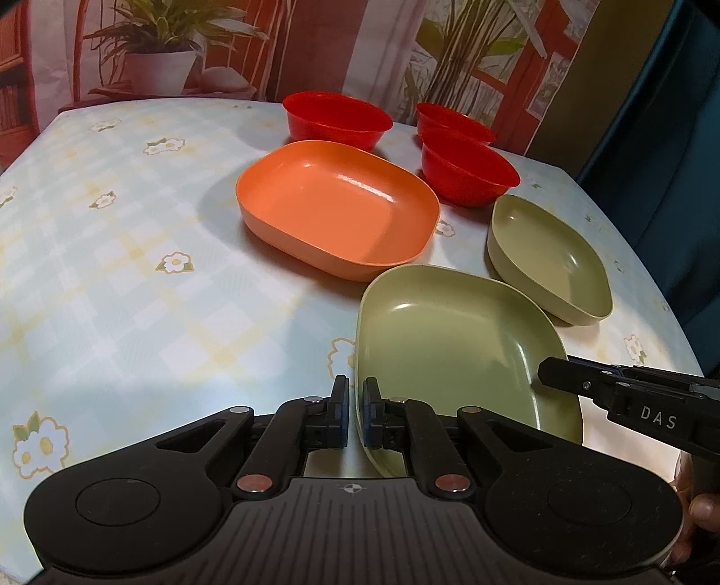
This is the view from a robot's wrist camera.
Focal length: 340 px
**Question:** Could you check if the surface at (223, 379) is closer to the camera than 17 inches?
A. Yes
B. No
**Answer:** A

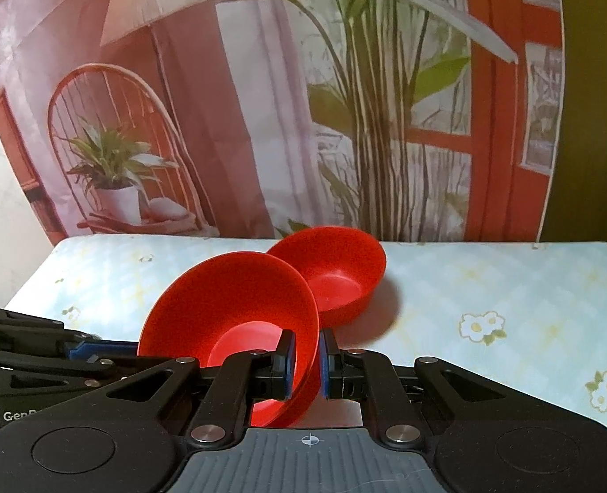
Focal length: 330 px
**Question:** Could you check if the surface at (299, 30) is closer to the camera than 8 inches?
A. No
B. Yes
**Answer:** A

